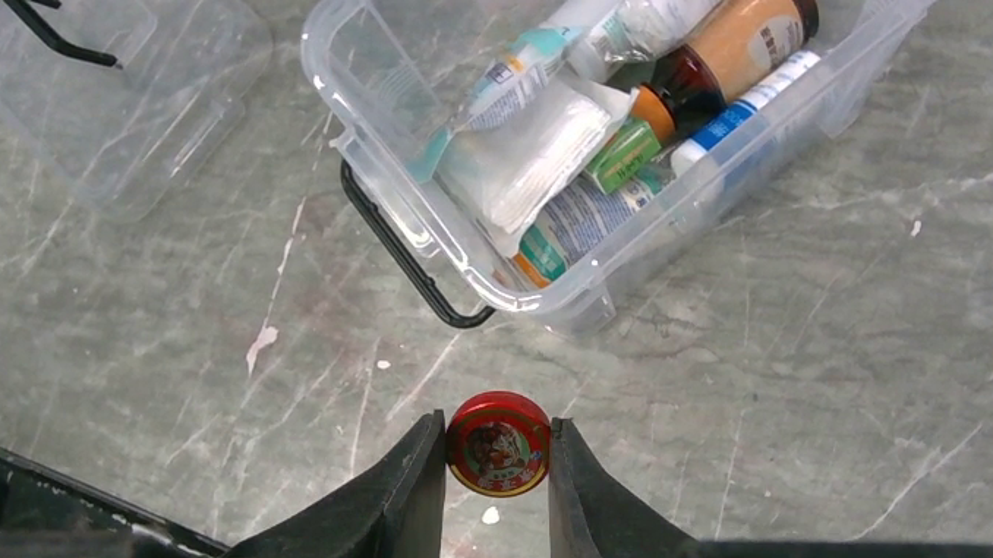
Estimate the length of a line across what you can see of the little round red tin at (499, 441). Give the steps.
Real size ~ 2.6 cm
Endpoints: (499, 391), (499, 497)
Size in the image = 497 - 391 = 106 px
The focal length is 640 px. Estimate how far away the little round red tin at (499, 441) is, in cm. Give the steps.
Distance from the camera = focal length * real size / size in the image = 640 * 2.6 / 106 = 15.7 cm
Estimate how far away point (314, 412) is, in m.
0.38
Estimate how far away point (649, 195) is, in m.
0.31
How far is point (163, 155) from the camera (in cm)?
42.1
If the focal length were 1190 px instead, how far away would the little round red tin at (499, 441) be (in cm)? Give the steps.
Distance from the camera = focal length * real size / size in the image = 1190 * 2.6 / 106 = 29.2 cm
